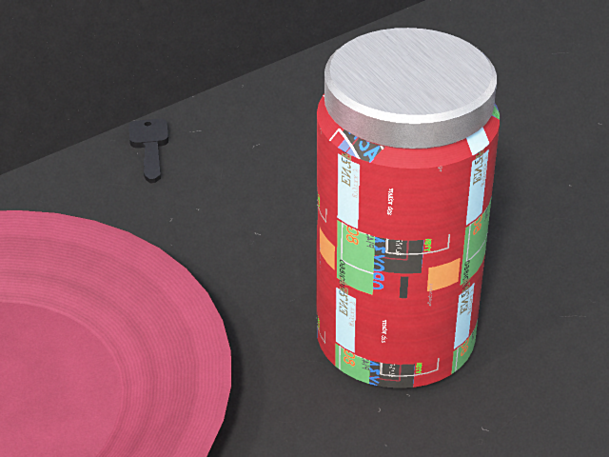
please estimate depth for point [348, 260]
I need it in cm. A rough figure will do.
50 centimeters
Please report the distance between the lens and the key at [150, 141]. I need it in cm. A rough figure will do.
68 centimeters
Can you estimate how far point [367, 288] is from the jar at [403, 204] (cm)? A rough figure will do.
5 centimeters
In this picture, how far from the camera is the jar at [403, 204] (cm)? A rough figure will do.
47 centimeters
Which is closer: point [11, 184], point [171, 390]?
point [171, 390]
